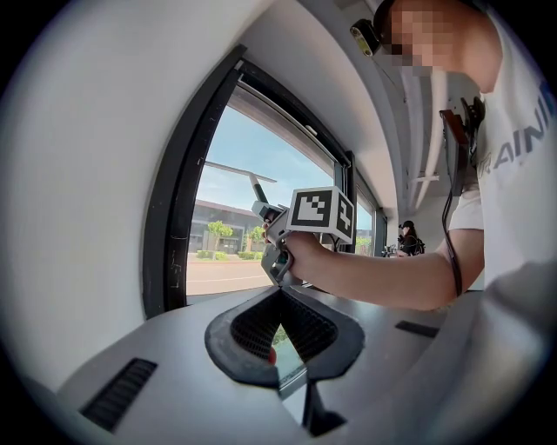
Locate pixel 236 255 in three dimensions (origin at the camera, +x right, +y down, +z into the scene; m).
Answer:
(-0.147, 0.116, 0.428)

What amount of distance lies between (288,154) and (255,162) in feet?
0.67

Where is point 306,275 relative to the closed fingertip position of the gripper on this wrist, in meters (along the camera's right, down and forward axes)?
(0.035, 0.032, 0.087)

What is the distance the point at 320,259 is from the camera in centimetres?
18.9

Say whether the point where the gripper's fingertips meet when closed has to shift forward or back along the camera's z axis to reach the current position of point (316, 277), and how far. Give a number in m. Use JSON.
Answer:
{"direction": "forward", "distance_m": 0.081}

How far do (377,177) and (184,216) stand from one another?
59.59 inches

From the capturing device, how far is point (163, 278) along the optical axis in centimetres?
19.0

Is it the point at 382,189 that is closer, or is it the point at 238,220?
the point at 238,220

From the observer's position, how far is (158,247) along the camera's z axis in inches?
6.79

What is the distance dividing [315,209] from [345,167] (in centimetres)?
84.9

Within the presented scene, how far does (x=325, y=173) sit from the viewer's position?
0.81 metres

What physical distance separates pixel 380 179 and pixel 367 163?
1.125ft

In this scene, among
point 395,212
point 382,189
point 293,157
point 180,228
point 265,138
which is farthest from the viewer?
point 395,212

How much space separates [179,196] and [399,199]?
244.8cm

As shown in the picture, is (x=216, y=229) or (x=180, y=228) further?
(x=216, y=229)

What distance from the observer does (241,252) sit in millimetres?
441

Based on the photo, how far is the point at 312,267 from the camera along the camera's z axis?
19.1 centimetres

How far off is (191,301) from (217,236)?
19.7cm

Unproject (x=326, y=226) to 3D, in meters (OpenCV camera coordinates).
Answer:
(0.056, 0.005, 0.150)

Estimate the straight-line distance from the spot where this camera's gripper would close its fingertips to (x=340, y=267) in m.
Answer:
0.11

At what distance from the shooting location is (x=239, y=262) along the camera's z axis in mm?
435

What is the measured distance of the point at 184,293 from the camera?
0.22 meters

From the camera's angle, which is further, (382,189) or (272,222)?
(382,189)

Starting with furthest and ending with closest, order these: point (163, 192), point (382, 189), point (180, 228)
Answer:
point (382, 189), point (180, 228), point (163, 192)

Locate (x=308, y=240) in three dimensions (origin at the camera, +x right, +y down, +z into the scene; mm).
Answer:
(44, 28, 194)

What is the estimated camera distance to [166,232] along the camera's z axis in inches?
7.84

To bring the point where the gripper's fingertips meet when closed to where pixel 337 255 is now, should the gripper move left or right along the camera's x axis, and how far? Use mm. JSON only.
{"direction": "right", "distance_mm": 81}
